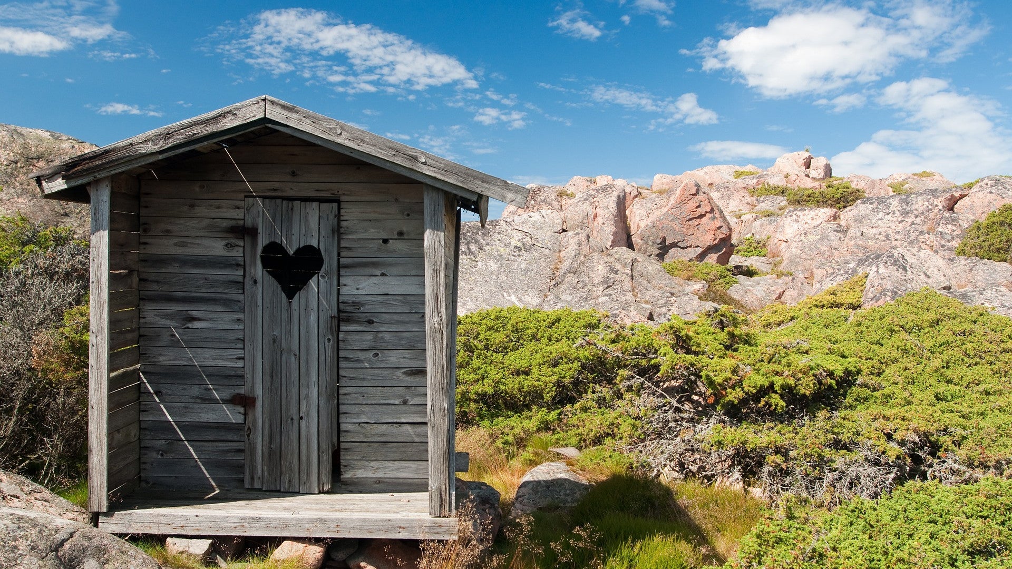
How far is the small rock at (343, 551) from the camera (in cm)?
449.6
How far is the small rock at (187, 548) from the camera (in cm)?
428.9
